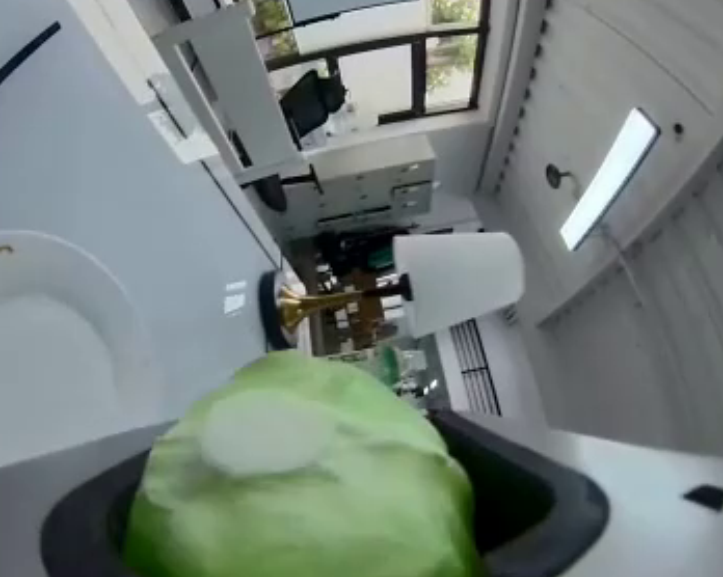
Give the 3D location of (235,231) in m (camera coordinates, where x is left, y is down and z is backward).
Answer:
(0.176, -0.080, -0.414)

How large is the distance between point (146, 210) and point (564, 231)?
272.5cm

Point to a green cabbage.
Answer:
[306,557]

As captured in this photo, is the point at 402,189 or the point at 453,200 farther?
the point at 453,200

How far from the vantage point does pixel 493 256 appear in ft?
1.409

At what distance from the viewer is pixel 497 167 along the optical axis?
145.17 inches

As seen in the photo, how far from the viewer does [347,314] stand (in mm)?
4291

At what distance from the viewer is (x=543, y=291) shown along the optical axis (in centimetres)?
343.7

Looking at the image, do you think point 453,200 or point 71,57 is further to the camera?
point 453,200

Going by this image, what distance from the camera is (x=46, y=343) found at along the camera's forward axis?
0.109m

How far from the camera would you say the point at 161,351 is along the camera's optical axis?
20.3cm

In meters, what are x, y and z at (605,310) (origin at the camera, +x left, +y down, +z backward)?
(-2.112, 0.211, -2.422)

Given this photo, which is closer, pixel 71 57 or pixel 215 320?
pixel 71 57

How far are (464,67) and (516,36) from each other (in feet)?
2.206

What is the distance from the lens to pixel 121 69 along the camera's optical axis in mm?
183

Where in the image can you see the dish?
[5, 358]

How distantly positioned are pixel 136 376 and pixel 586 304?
3.375 meters

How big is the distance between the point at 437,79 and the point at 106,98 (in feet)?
11.581

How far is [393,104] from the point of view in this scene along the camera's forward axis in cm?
308.0
